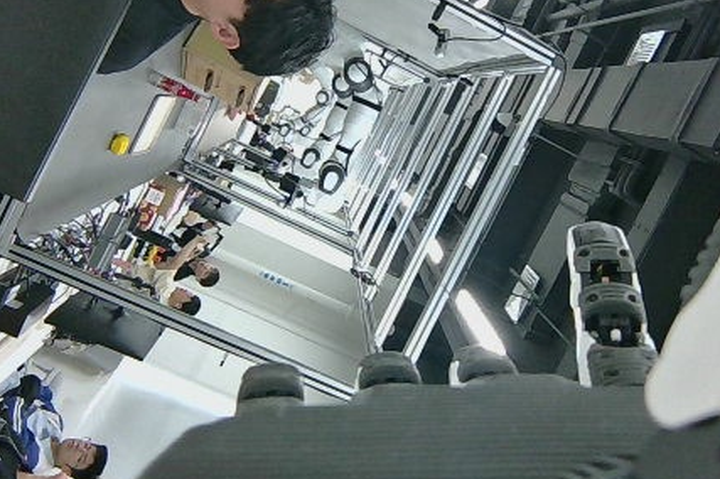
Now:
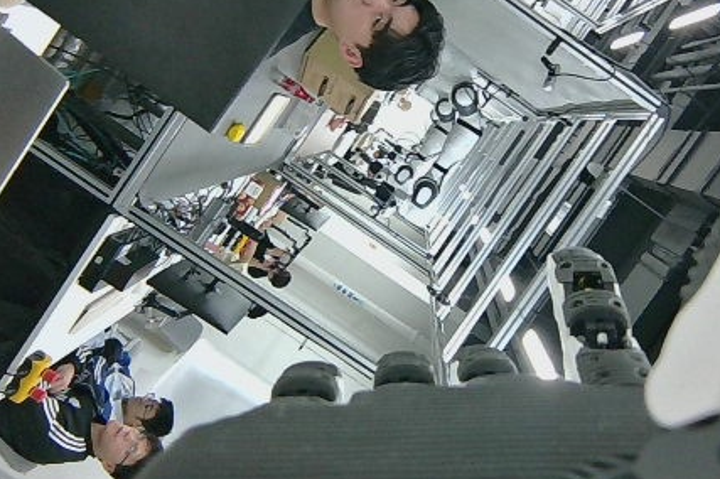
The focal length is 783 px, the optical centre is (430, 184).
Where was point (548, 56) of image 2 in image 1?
[435, 22]
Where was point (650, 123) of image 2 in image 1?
[548, 75]
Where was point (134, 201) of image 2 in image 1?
[13, 239]
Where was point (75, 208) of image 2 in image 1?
out of view
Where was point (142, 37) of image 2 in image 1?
out of view
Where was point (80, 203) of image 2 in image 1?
out of view
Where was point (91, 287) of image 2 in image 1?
out of view
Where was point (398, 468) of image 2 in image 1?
on the gripper
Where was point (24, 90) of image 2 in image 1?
out of view
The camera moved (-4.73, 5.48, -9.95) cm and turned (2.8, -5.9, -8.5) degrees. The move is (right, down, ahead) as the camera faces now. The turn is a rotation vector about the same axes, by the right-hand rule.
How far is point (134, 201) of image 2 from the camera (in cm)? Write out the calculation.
Match in image 1: (13, 239)
Lens distortion: small
With the camera's turn undone = (13, 239) rotated by (-2.8, 5.9, 8.5) degrees = (104, 220)
Shift in x = 104 - 134 = -30 px
Pixels from centre = 104 - 430 = -326 px
Depth = (focal length * move right - pixels from centre * move ahead) / shift = (783 * (-4.73) - (-326) * (-9.95)) / (-30) = (-3703.59 - 3243.7) / (-30) = -6947.29 / (-30) = 231.6 cm
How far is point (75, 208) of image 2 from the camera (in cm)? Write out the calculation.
Match in image 1: out of view, so can't triangulate
Depth by eye ~ 238.8 cm
